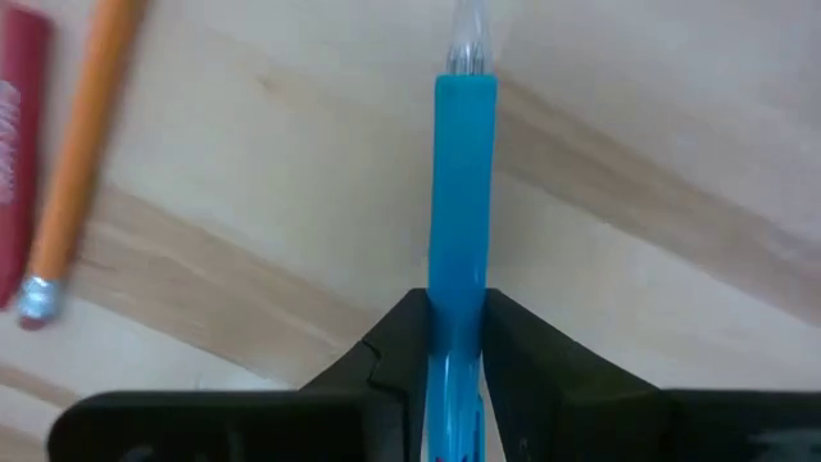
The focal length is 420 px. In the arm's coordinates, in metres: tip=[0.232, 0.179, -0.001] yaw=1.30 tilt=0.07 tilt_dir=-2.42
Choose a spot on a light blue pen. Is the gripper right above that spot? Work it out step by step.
Light blue pen: at (461, 218)
Going straight down, the gripper lands at: (452, 304)
Error right in the image ≈ 0.001 m
Error up in the image ≈ 0.026 m
Image right, in the arm's axes = (cos(yaw), sin(yaw)) = (cos(1.30), sin(1.30)) = (0.267, 0.964)
Image up, in the arm's axes = (-sin(yaw), cos(yaw)) = (-0.964, 0.267)
Move = error right · image right + error up · image up = 0.001 · (0.267, 0.964) + 0.026 · (-0.964, 0.267) = (-0.025, 0.008) m
Target = tip + move = (0.232, 0.179) + (-0.025, 0.008) = (0.207, 0.187) m
Distance to move = √((-0.025)² + 0.008²) = 0.026 m
Lined up (within 0.02 m)? 0.026 ≥ 0.02, so no
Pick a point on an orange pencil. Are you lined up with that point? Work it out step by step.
Orange pencil: at (77, 168)
Going straight down, the gripper lands at: (452, 304)
Error right in the image ≈ -0.103 m
Error up in the image ≈ 0.034 m
Image right, in the arm's axes = (cos(yaw), sin(yaw)) = (cos(1.30), sin(1.30)) = (0.267, 0.964)
Image up, in the arm's axes = (-sin(yaw), cos(yaw)) = (-0.964, 0.267)
Move = error right · image right + error up · image up = -0.103 · (0.267, 0.964) + 0.034 · (-0.964, 0.267) = (-0.060, -0.090) m
Target = tip + move = (0.232, 0.179) + (-0.060, -0.090) = (0.172, 0.089) m
Distance to move = √((-0.060)² + (-0.090)²) = 0.108 m
Lined up (within 0.02 m)? 0.108 ≥ 0.02, so no
